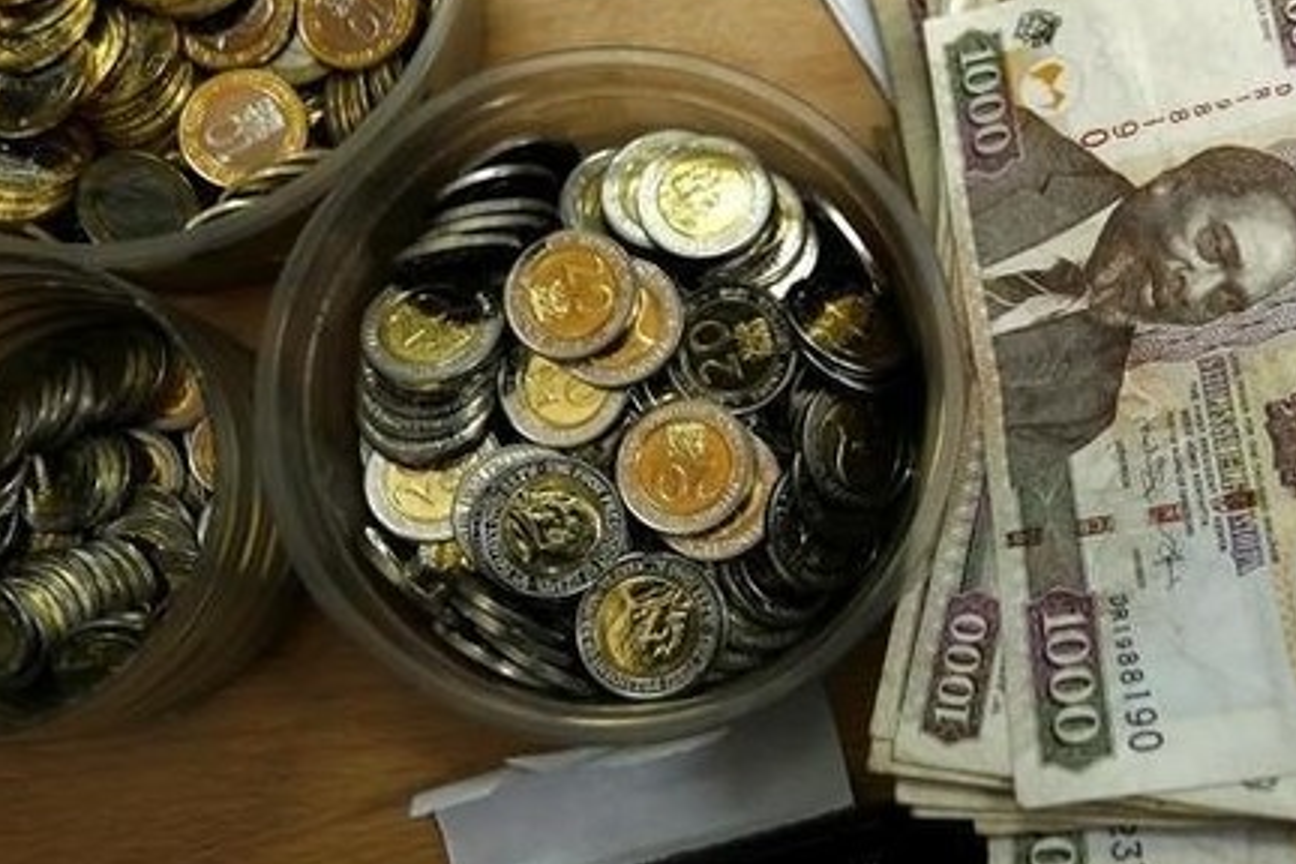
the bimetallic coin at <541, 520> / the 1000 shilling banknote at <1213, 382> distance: 11.7cm
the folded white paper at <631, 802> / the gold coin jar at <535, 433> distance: 6.5cm
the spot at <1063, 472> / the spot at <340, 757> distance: 13.3cm
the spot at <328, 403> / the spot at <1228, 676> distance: 15.8cm
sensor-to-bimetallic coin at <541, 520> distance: 39.7cm
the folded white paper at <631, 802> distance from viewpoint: 40.2cm
